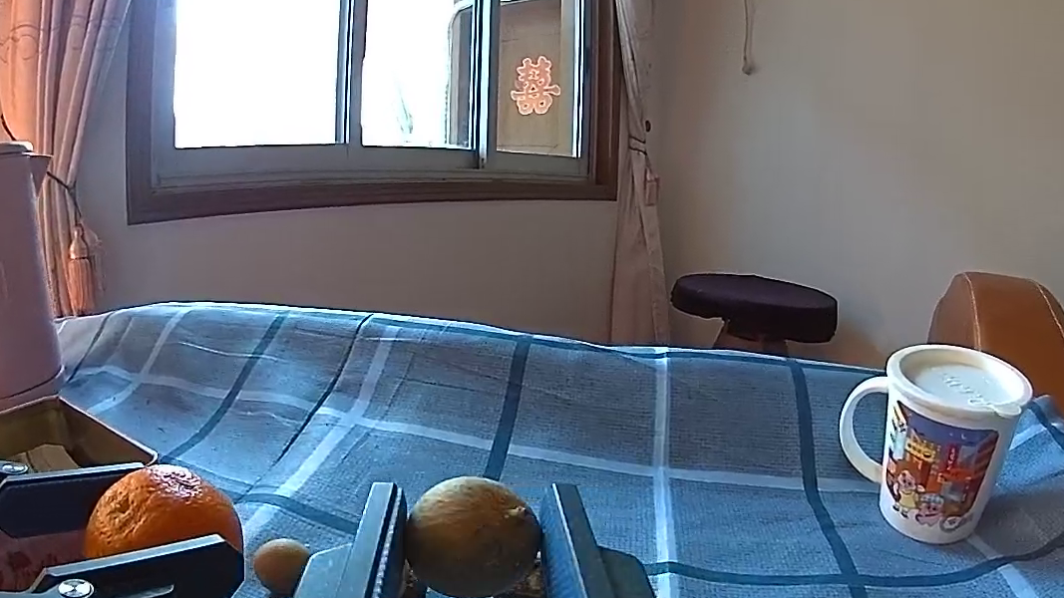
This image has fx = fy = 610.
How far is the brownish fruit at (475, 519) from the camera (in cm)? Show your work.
Actual size ≈ 2.4 cm
Opposite edges: (461, 597), (484, 478)
Apparent size = sqrt((484 - 461)^2 + (597 - 478)^2) = 121 px
Depth = focal length * actual size / apparent size = 610 * 2.4 / 121 = 12.1 cm
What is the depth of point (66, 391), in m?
0.461
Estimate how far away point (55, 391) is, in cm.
46.6
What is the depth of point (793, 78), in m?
2.026
